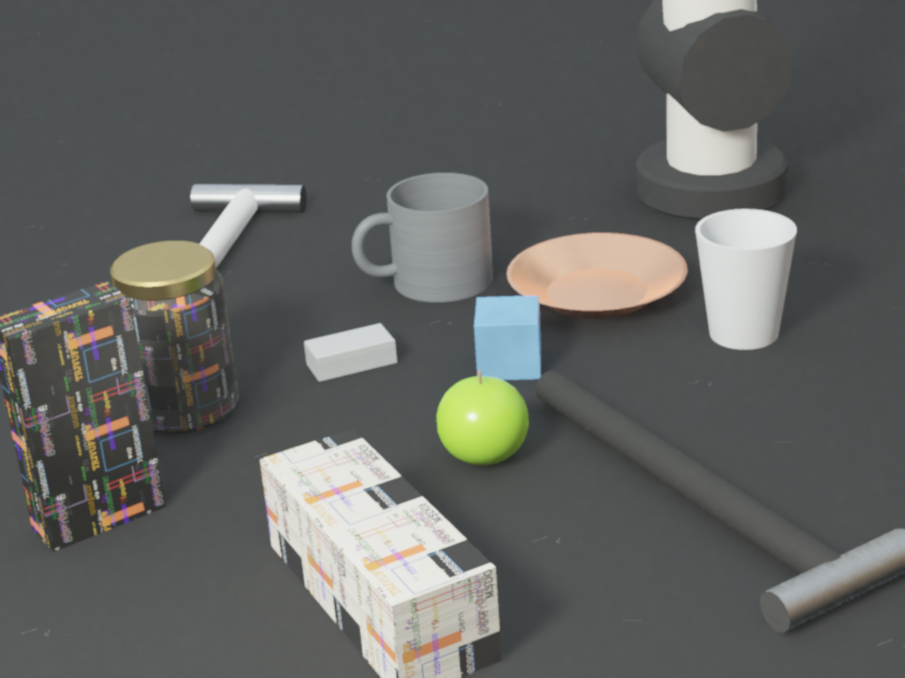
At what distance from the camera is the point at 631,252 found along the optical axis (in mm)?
1497

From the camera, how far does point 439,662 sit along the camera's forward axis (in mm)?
1002

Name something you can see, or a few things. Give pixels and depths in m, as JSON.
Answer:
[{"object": "plate", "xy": [597, 274], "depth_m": 1.487}, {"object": "block", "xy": [350, 352], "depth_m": 1.351}]

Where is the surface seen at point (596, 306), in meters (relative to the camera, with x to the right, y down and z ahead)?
(0.121, -0.027, 1.431)

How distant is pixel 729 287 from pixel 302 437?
35.2cm

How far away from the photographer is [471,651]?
101.1 centimetres

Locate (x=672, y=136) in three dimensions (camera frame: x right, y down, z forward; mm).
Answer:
(207, -191, 1601)

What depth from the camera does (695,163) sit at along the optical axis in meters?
1.59

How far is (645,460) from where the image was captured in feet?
3.90

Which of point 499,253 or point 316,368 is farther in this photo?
point 499,253

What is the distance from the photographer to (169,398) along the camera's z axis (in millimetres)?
1274

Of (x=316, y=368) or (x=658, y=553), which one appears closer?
(x=658, y=553)

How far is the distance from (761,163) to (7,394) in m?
0.78

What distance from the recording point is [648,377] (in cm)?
132.6

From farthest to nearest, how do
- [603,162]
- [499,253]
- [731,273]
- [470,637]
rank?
[603,162], [499,253], [731,273], [470,637]

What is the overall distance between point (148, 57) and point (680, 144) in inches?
32.39

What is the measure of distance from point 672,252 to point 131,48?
96.7 centimetres

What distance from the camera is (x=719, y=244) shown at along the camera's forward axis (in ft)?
4.51
